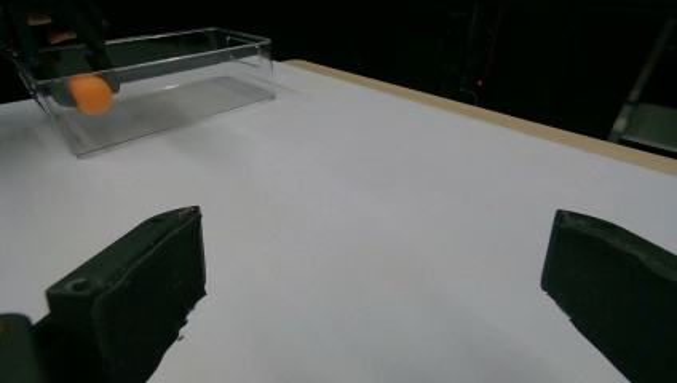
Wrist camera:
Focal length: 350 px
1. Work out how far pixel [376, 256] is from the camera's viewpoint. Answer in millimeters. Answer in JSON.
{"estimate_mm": 234}
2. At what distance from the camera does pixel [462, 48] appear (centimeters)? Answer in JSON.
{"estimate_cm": 167.9}
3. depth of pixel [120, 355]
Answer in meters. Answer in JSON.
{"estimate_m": 0.060}
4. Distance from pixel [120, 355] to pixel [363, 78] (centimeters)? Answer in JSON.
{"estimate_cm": 58.7}
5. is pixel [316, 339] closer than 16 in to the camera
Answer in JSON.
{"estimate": true}
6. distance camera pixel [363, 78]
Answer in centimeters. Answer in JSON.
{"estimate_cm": 59.8}
